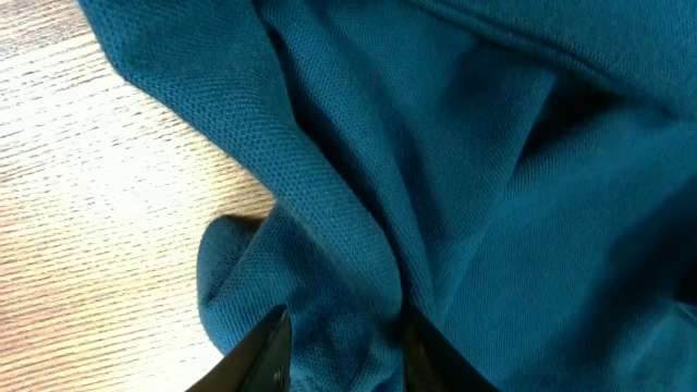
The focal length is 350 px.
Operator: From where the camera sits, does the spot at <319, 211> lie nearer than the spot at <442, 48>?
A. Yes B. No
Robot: A.
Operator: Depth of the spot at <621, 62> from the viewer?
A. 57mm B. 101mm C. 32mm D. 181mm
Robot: B.
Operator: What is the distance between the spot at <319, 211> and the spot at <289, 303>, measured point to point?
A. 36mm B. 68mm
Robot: A.
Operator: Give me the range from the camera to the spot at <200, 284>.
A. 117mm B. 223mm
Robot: A.
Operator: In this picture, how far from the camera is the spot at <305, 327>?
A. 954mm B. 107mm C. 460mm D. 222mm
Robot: B.
